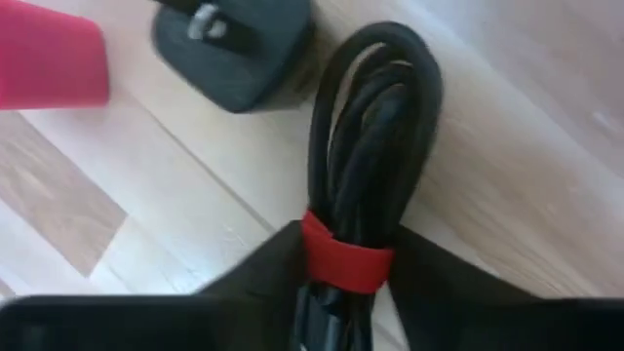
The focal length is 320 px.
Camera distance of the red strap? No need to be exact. Somewhere near 9 cm.
